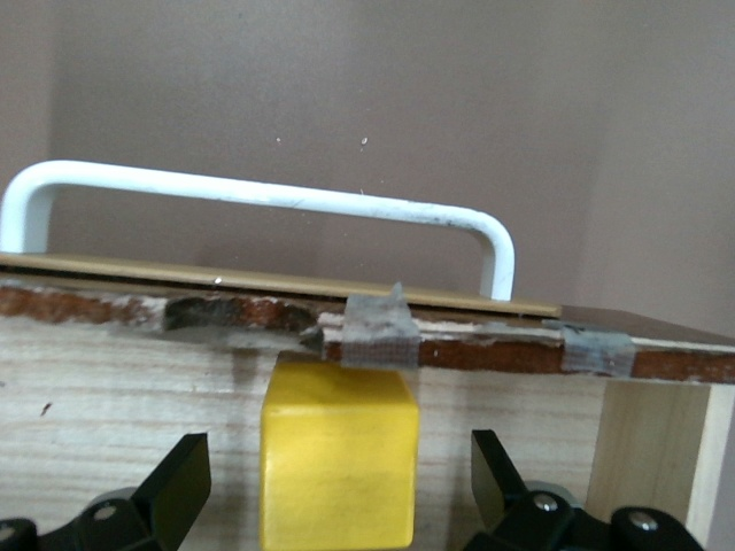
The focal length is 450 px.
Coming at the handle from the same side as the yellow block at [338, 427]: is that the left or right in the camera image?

right

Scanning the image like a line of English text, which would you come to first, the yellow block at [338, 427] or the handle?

the handle

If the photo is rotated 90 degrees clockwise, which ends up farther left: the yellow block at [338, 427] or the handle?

the yellow block

